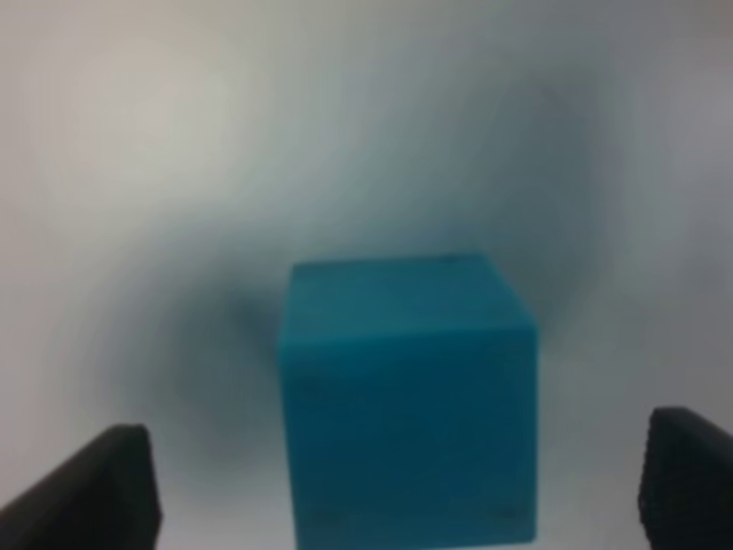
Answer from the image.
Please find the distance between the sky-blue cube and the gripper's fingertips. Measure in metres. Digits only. 0.019
